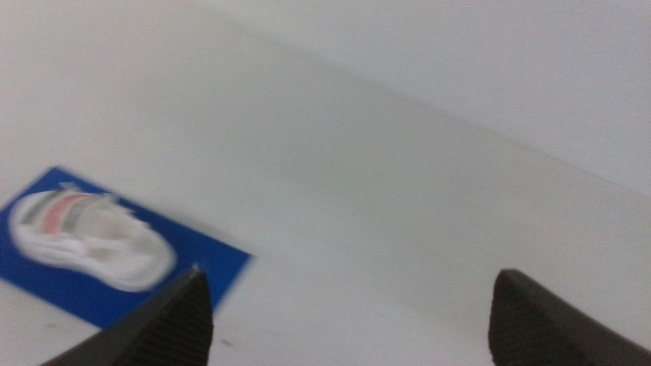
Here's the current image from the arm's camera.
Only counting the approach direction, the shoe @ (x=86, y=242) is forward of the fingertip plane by 18.3 centimeters.
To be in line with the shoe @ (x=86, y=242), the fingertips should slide 17.1 centimeters left.
